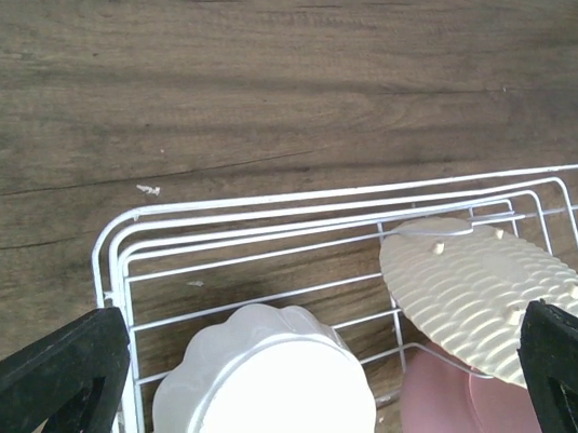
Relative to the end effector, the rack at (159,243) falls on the left.
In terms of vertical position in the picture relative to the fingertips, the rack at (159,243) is further up.
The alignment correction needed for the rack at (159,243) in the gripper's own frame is 10.8 cm to the left and 8.6 cm down.
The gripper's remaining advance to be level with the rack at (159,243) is 16.4 cm.
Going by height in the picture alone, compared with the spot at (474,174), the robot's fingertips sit lower.
